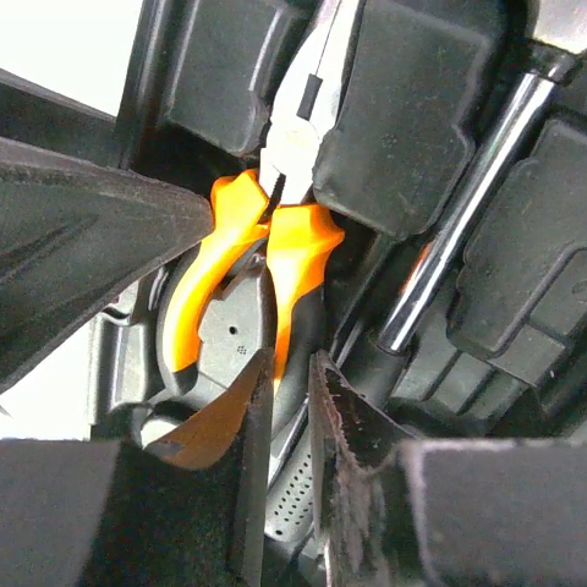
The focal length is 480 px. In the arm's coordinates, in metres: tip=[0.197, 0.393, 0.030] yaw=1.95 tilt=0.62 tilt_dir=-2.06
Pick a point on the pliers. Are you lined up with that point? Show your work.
Pliers: at (258, 204)
Where the gripper would land if lowered straight down: (291, 358)
Gap right in the picture ≈ -0.009 m
Gap up in the picture ≈ 0.048 m
Picture right, in the arm's axes = (cos(yaw), sin(yaw)) = (cos(1.95), sin(1.95)) = (-0.370, 0.929)
Picture up, in the arm's axes = (-sin(yaw), cos(yaw)) = (-0.929, -0.370)
Move = gap right × picture right + gap up × picture up = -0.009 × (-0.370, 0.929) + 0.048 × (-0.929, -0.370) = (-0.041, -0.026) m
Goal = tip + move = (0.197, 0.393) + (-0.041, -0.026) = (0.156, 0.367) m
Length of the move = √((-0.041)² + (-0.026)²) = 0.049 m
Lined up (within 0.02 m)? 0.049 ≥ 0.02, so no
